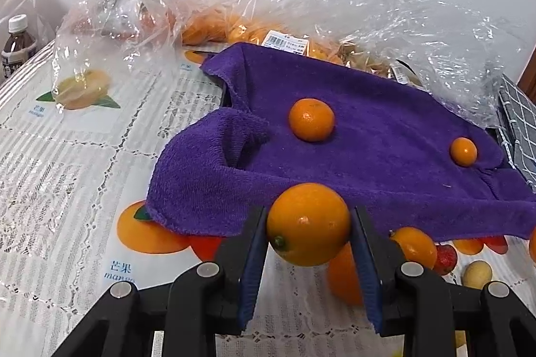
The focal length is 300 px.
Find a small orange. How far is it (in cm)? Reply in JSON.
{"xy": [309, 220], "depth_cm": 10.4}
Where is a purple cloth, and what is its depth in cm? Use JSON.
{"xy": [386, 157], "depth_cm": 28.1}
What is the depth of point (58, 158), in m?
0.153
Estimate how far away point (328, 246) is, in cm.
10.6
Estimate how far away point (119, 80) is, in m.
0.246
